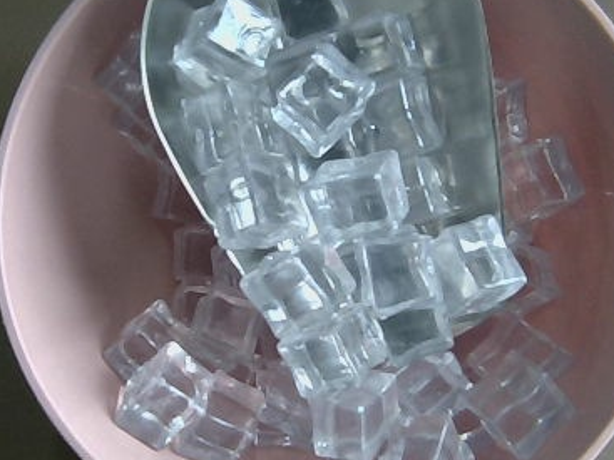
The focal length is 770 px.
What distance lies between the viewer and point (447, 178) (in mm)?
243

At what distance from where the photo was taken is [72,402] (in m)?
0.23

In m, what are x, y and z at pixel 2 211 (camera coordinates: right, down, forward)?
(-0.088, -0.005, 0.222)

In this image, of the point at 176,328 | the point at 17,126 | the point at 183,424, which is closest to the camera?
the point at 17,126

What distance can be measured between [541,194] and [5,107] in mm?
217

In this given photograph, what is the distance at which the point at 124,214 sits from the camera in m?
0.29

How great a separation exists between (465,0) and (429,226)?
0.217 ft

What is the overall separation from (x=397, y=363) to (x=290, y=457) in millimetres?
61

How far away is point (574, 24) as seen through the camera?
0.795 feet

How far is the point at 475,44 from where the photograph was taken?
0.760ft

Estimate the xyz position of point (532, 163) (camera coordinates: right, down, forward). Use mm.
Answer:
(79, -23, 275)

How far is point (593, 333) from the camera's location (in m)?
0.25

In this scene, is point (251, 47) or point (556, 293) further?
point (556, 293)

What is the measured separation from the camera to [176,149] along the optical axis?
0.755ft

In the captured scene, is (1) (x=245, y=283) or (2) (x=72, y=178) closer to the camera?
(1) (x=245, y=283)

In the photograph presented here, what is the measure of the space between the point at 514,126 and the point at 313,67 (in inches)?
3.51

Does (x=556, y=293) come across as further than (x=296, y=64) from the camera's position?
Yes

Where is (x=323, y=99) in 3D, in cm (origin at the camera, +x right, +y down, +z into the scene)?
(0.5, -3.8, 22.8)

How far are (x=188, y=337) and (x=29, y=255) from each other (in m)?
0.06

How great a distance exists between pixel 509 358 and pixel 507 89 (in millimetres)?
95

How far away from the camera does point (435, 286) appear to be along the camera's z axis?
0.23 m

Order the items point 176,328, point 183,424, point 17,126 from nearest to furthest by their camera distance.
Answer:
point 17,126, point 183,424, point 176,328

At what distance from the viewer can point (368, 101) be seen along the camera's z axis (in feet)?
0.78
